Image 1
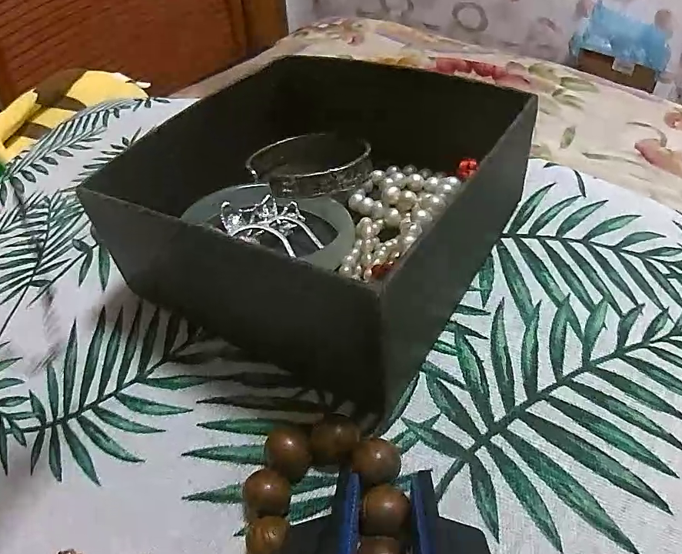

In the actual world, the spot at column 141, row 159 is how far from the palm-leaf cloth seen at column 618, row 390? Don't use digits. Twenty centimetres
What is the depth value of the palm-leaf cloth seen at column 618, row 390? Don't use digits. Thirteen centimetres
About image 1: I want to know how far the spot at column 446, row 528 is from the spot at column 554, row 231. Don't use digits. Fifteen centimetres
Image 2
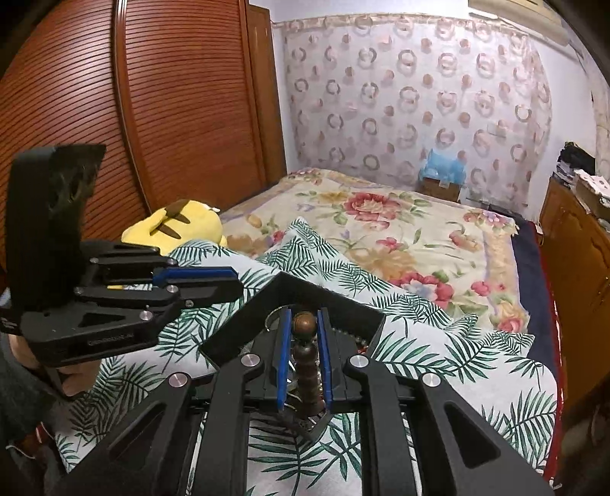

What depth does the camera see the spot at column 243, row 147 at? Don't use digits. One hundred thirteen centimetres
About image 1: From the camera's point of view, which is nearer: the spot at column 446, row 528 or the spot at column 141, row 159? The spot at column 446, row 528
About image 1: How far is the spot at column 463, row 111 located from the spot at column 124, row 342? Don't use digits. Seventeen centimetres
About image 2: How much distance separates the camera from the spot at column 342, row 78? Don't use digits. One hundred fifty-two centimetres
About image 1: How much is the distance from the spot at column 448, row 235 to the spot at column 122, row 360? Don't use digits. Thirteen centimetres
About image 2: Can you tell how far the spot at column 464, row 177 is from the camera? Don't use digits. One hundred forty-one centimetres
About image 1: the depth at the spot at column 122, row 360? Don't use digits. Seventeen centimetres
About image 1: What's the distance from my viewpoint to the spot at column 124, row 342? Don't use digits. Seventeen centimetres
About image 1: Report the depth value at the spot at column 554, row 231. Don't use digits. Nineteen centimetres
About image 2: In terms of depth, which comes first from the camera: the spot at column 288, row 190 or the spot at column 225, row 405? The spot at column 225, row 405
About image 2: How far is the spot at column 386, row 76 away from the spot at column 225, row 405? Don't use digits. Two hundred five centimetres
